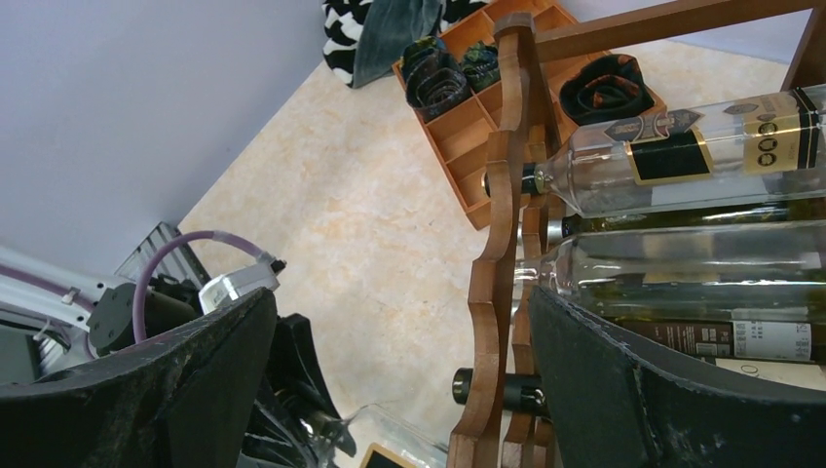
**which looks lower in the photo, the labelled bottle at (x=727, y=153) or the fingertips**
The fingertips are lower in the photo.

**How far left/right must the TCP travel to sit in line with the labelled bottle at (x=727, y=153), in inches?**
8.7 inches right, roughly.

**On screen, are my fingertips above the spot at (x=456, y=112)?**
No.

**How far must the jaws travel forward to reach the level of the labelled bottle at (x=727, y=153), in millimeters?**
That'd be 147 millimeters.

